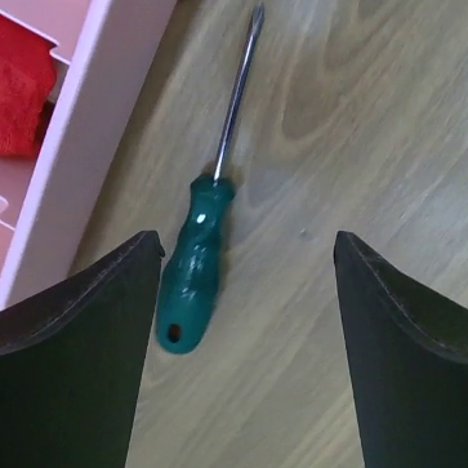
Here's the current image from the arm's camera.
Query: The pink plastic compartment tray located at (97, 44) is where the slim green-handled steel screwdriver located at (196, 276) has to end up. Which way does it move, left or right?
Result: left
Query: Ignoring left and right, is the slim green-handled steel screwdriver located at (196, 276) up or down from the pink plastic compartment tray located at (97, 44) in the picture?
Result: down
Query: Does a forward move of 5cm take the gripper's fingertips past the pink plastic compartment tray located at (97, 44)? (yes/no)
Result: Yes
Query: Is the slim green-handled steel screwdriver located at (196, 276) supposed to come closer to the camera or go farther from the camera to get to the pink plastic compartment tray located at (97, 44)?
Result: closer
